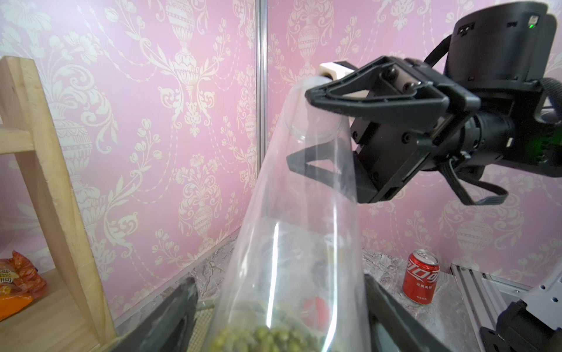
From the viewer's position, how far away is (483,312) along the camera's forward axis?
1.586 ft

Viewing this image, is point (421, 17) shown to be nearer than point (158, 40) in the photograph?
No

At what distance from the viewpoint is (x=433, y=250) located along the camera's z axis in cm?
65.2

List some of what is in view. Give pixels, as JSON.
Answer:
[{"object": "jar", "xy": [303, 213]}]

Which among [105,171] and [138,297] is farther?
[138,297]

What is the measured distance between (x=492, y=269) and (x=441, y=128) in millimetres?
754

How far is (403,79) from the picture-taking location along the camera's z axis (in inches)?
5.46

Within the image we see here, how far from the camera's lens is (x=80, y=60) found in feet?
1.213

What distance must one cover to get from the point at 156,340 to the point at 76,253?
0.196m

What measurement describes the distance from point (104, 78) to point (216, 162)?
0.350m

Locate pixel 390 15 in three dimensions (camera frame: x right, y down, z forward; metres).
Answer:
(0.323, -0.425, 0.568)

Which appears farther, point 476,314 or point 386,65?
point 476,314

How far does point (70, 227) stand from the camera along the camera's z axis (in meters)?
0.180

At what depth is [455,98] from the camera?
126 mm

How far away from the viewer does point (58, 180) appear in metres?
0.169

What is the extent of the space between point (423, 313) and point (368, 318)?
57.0 centimetres

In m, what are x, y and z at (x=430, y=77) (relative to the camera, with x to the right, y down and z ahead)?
(0.103, -0.061, 0.134)

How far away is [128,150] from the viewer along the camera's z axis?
0.456m
